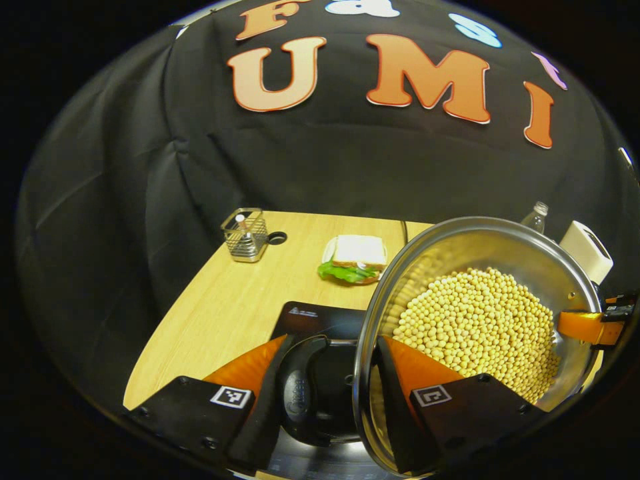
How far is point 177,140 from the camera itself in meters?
0.566

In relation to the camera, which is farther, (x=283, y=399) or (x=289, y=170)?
(x=289, y=170)

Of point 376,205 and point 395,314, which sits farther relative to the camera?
point 376,205

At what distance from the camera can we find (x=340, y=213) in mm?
683

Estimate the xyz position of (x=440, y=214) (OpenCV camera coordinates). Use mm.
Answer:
(386, -94, 604)

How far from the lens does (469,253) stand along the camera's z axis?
173 mm

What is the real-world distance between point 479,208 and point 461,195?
9.2 cm

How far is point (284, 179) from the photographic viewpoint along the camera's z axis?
642mm

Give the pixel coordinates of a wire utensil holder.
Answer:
[245, 233]

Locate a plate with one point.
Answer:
(330, 251)

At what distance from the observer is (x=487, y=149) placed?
0.408 m

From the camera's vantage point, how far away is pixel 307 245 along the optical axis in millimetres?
563

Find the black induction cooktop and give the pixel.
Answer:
(319, 319)

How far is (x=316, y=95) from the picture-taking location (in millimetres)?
435

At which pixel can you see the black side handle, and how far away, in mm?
(301, 393), 80 mm

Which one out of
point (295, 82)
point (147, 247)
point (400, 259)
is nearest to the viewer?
point (400, 259)

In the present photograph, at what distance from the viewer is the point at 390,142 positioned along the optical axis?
48.8 centimetres

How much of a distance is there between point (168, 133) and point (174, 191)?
0.262 meters

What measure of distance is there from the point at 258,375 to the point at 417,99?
0.622 meters

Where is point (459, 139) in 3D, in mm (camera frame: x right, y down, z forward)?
(372, -309, 424)

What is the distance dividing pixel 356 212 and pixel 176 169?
695 mm

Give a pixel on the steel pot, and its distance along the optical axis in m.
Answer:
(475, 247), 0.168 m
